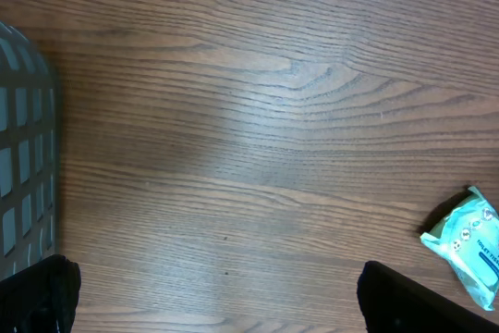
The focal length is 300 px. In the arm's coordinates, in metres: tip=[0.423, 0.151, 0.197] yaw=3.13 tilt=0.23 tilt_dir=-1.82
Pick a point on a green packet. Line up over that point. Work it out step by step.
Green packet: pixel (468, 239)
Where the gripper would land: (203, 154)
Gap right in the image ~ 0.268 m
Gap up in the image ~ -0.084 m
Image right, in the arm's axes = (cos(yaw), sin(yaw)) = (cos(3.13), sin(3.13)) = (-1.000, 0.012)
Image up, in the arm's axes = (-sin(yaw), cos(yaw)) = (-0.012, -1.000)
Move = gap right * image right + gap up * image up = 0.268 * (-1.000, 0.012) + (-0.084) * (-0.012, -1.000) = (-0.267, 0.087) m
Target = tip + move = (0.423, 0.151) + (-0.267, 0.087) = (0.156, 0.238) m
Length of the move = sqrt((-0.267)**2 + 0.087**2) = 0.281 m
Already lined up (within 0.02 m)? 0.281 >= 0.02, so no
